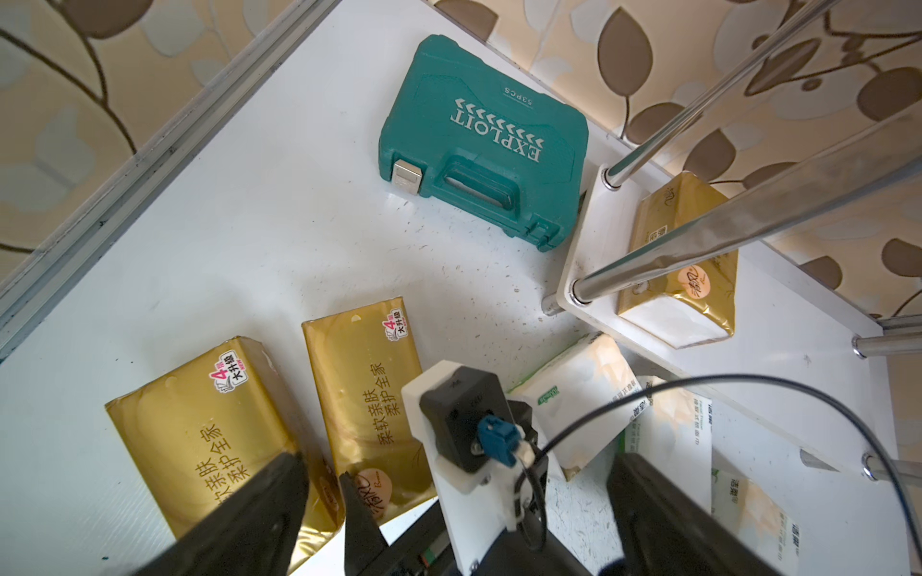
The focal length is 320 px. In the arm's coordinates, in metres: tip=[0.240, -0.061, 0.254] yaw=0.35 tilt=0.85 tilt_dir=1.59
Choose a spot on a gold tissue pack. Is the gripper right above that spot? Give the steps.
Gold tissue pack: pixel (360, 342)
Going straight down, the gripper lands at: (415, 444)
Gap right in the image ≈ -0.024 m
Gap up in the image ≈ 0.061 m
Image right, in the arm's axes = (cos(yaw), sin(yaw)) = (cos(0.35), sin(0.35)) = (0.939, 0.343)
Image up, in the arm's axes = (-sin(yaw), cos(yaw)) = (-0.343, 0.939)
Move = gap right × image right + gap up × image up = -0.024 × (0.939, 0.343) + 0.061 × (-0.343, 0.939) = (-0.043, 0.049) m
New position = tip + move = (0.240, -0.061) + (-0.043, 0.049) = (0.197, -0.012) m
Length of the move = √((-0.043)² + 0.049²) = 0.065 m
Lined up (within 0.02 m)? 0.065 ≥ 0.02, so no
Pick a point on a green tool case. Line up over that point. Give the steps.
Green tool case: pixel (481, 142)
Going straight down, the gripper lands at: (415, 444)
Gap right in the image ≈ 0.094 m
Gap up in the image ≈ 0.286 m
Image right, in the arm's axes = (cos(yaw), sin(yaw)) = (cos(0.35), sin(0.35)) = (0.939, 0.343)
Image up, in the arm's axes = (-sin(yaw), cos(yaw)) = (-0.343, 0.939)
Move = gap right × image right + gap up × image up = 0.094 × (0.939, 0.343) + 0.286 × (-0.343, 0.939) = (-0.010, 0.301) m
New position = tip + move = (0.240, -0.061) + (-0.010, 0.301) = (0.230, 0.240) m
Length of the move = √((-0.010)² + 0.301²) = 0.301 m
Lined up before the move (within 0.02 m)? 0.301 ≥ 0.02, so no
